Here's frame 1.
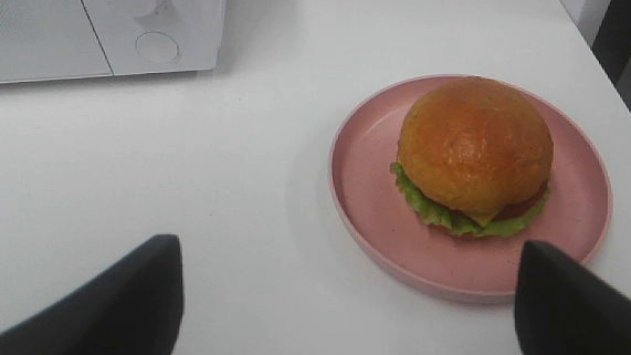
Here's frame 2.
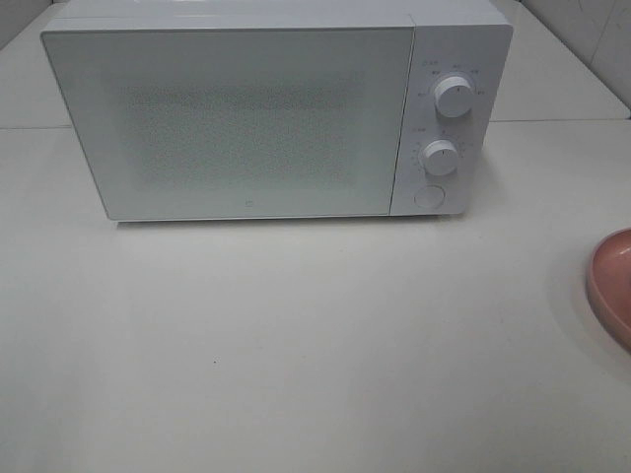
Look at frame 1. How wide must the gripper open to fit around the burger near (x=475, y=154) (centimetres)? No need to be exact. roughly 9 cm
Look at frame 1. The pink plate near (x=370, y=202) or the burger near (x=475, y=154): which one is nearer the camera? the burger
